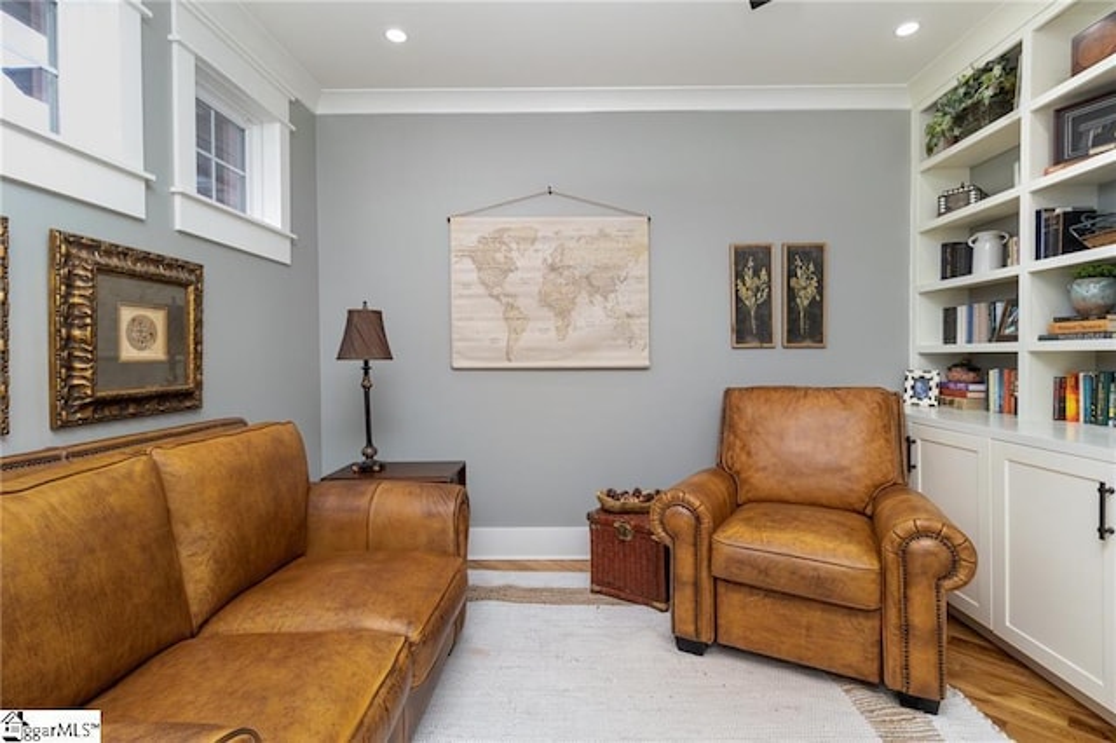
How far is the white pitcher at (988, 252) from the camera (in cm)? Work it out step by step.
Opposite edges: (988, 230), (988, 271)
Physical span ≈ 20.2 cm
Span in pixels = 271 - 230 = 41 px
Focal length ≈ 510 px
Distance from the camera = focal length * physical span / span in pixels = 510 * 20.2 / 41 = 251.3 cm
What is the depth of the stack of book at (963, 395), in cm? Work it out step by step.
Opposite edges: (939, 394), (986, 396)
Physical span ≈ 23.9 cm
Span in pixels = sqrt((986 - 939)^2 + (396 - 394)^2) = 47 px
Distance from the camera = focal length * physical span / span in pixels = 510 * 23.9 / 47 = 259.3 cm
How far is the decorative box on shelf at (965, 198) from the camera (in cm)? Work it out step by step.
Opposite edges: (936, 214), (987, 193)
Physical span ≈ 28.6 cm
Span in pixels = sqrt((987 - 936)^2 + (214 - 193)^2) = 55 px
Distance from the camera = focal length * physical span / span in pixels = 510 * 28.6 / 55 = 265.2 cm
